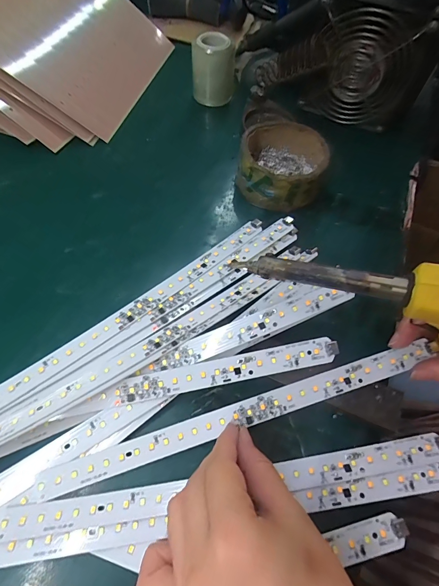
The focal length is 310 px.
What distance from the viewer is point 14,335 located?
25.1 centimetres

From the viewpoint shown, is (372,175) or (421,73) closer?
(421,73)

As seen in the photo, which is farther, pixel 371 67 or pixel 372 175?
pixel 372 175

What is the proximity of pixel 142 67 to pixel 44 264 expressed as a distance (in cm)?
30.4

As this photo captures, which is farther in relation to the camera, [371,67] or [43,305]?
[371,67]

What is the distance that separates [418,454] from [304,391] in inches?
3.22

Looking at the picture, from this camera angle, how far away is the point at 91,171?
33.6 cm

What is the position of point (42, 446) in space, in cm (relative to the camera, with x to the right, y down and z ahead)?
(-11.8, 10.2, 20.6)

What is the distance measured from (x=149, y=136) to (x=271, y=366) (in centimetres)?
30.6

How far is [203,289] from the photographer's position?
0.256m

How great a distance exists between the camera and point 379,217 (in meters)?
0.325

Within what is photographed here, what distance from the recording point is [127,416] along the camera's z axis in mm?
213

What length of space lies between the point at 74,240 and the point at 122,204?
61 millimetres

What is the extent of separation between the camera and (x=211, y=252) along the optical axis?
0.275 metres

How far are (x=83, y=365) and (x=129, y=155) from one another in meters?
0.250

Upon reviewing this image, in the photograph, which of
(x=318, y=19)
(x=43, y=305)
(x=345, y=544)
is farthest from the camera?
(x=318, y=19)

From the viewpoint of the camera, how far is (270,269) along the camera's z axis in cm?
19.6

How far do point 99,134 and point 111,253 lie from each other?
0.517 feet

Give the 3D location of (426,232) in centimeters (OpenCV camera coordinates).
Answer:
(51.8, -15.2, 77.3)

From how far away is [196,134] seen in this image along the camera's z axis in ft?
1.233

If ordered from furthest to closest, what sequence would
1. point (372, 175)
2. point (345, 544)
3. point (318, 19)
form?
point (372, 175) → point (318, 19) → point (345, 544)

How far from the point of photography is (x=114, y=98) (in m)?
0.377

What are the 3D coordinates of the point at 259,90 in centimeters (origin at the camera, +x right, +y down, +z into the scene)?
(4.7, -24.0, 36.6)
